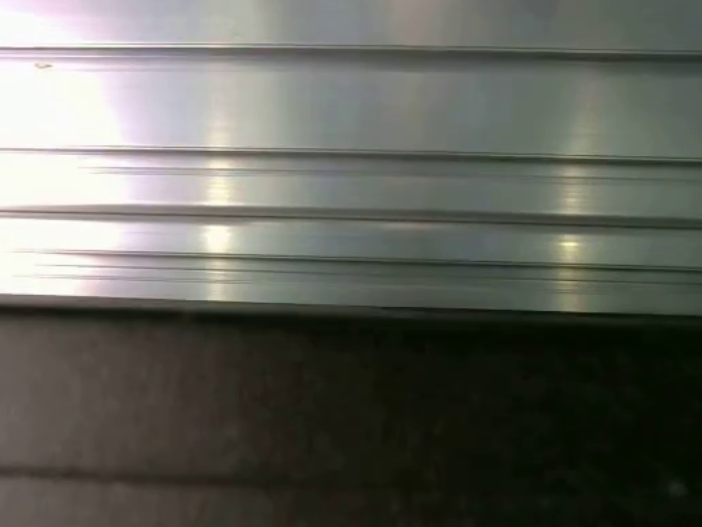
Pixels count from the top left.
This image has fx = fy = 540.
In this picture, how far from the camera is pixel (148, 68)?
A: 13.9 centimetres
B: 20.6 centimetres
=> B
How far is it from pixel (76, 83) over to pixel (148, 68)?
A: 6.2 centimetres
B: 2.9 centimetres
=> B
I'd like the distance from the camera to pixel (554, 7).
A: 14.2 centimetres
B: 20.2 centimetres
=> B
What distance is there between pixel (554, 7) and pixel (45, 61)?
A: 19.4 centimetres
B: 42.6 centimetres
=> A
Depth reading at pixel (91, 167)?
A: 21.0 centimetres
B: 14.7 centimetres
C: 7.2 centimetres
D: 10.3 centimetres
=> A
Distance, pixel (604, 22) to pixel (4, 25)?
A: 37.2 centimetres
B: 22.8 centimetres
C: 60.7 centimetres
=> B
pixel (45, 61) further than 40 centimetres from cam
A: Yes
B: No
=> B
